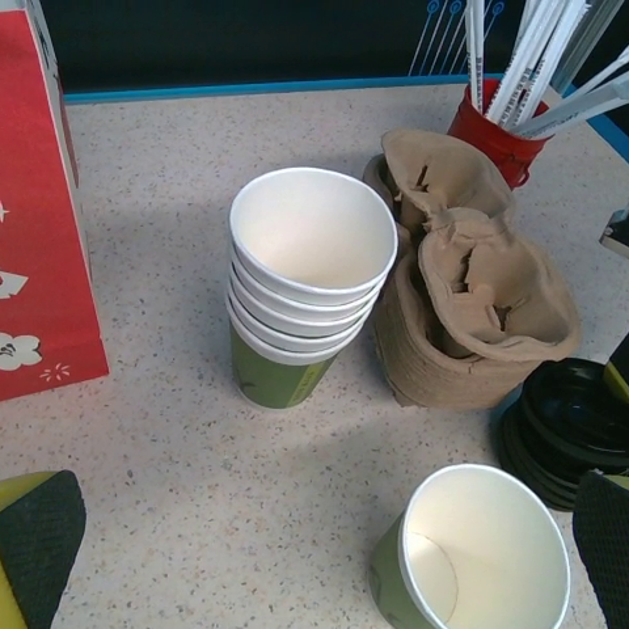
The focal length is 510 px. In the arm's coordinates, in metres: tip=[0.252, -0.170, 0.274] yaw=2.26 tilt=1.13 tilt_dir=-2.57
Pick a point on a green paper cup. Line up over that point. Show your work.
Green paper cup: at (275, 379)
Going straight down, the gripper lands: below the image
Error right in the image ≈ 0.010 m
Error up in the image ≈ 0.130 m
Image right, in the arm's axes = (cos(yaw), sin(yaw)) = (cos(2.26), sin(2.26)) = (-0.636, 0.772)
Image up, in the arm's axes = (-sin(yaw), cos(yaw)) = (-0.772, -0.636)
Move = error right × image right + error up × image up = 0.010 × (-0.636, 0.772) + 0.130 × (-0.772, -0.636) = (-0.107, -0.075) m
New position = tip + move = (0.252, -0.170) + (-0.107, -0.075) = (0.145, -0.245) m
Length of the move = √((-0.107)² + (-0.075)²) = 0.131 m
Lined up already (within 0.02 m)? 0.131 ≥ 0.02, so no
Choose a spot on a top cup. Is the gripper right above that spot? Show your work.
Top cup: at (313, 235)
Going straight down, the gripper lands: below the image
Error right in the image ≈ 0.017 m
Error up in the image ≈ 0.184 m
Image right, in the arm's axes = (cos(yaw), sin(yaw)) = (cos(2.26), sin(2.26)) = (-0.636, 0.772)
Image up, in the arm's axes = (-sin(yaw), cos(yaw)) = (-0.772, -0.636)
Move = error right × image right + error up × image up = 0.017 × (-0.636, 0.772) + 0.184 × (-0.772, -0.636) = (-0.153, -0.104) m
New position = tip + move = (0.252, -0.170) + (-0.153, -0.104) = (0.099, -0.274) m
Length of the move = √((-0.153)² + (-0.104)²) = 0.185 m
Lined up (within 0.02 m)? 0.185 ≥ 0.02, so no
